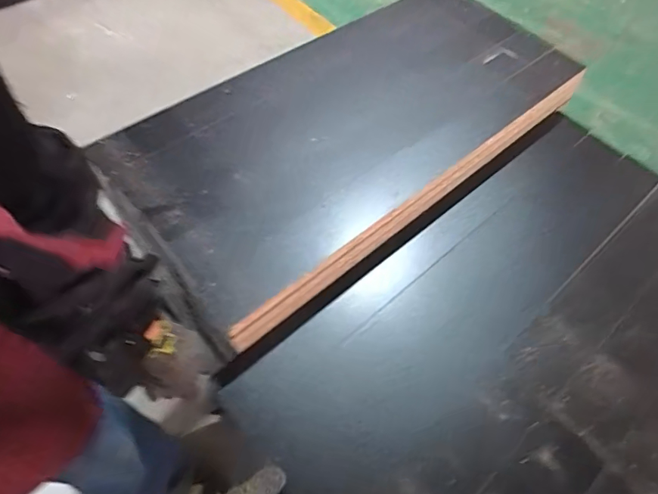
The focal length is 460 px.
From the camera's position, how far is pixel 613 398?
1.644 ft

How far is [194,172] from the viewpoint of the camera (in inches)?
26.03

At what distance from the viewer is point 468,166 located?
2.357ft

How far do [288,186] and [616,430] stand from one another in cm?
49.1

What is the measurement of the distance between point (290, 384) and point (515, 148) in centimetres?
56.8

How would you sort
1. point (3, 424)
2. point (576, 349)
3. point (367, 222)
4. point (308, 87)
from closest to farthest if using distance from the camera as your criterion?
point (3, 424) → point (576, 349) → point (367, 222) → point (308, 87)

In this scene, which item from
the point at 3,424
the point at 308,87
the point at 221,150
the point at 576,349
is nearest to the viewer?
the point at 3,424

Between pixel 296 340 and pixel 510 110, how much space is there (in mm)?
512

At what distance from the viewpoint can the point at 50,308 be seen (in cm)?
38.1

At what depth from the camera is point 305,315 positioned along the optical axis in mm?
624

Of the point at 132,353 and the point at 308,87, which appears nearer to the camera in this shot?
the point at 132,353

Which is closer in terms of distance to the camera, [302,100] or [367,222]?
[367,222]

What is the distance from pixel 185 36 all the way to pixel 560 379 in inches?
74.11

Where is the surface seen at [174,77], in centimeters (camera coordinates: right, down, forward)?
(-59.9, -66.5, 181.4)

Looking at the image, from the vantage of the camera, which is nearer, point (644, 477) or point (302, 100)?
point (644, 477)

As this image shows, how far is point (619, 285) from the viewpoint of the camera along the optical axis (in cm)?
56.1

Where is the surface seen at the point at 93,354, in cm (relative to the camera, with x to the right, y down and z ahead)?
(-19.9, 9.0, 40.7)

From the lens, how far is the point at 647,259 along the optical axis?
0.573 meters

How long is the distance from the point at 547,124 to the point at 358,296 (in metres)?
0.501

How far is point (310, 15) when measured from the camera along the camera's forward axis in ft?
6.280

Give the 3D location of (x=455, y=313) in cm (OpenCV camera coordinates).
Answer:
(17.1, 8.8, 61.5)

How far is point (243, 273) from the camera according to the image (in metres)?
0.581

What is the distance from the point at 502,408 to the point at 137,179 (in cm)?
54.5
